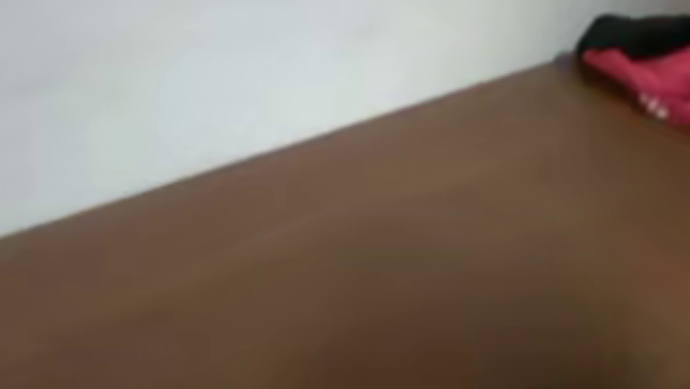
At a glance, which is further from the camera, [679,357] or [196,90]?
[196,90]

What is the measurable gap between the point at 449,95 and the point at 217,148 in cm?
25.5

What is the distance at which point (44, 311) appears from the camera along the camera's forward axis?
510mm

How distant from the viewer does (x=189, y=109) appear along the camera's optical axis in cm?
63.8

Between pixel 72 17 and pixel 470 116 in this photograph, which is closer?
pixel 72 17

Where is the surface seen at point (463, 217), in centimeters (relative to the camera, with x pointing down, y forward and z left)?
(1.8, 58.9, -9.3)

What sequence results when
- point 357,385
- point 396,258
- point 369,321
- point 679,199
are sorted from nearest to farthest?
1. point 357,385
2. point 369,321
3. point 396,258
4. point 679,199

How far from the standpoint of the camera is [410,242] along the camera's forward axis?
562 millimetres

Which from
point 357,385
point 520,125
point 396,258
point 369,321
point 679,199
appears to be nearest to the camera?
point 357,385

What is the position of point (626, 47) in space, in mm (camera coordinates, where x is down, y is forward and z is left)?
(-155, 780, -295)

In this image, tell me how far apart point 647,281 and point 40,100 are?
0.462m

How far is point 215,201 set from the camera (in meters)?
0.622

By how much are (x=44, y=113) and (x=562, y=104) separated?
1.590 feet

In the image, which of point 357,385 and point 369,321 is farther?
point 369,321

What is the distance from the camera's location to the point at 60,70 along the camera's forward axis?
0.564 m

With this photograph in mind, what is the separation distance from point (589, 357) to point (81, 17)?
0.428 meters

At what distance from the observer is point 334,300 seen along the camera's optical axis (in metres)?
0.511

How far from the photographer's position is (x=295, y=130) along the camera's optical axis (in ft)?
2.320

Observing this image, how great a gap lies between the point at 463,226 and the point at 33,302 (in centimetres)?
31.8

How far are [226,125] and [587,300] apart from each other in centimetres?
34.0

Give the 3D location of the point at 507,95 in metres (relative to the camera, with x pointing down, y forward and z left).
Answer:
(-0.103, 0.771, -0.167)

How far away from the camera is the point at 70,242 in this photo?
578mm

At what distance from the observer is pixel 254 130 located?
68.2cm
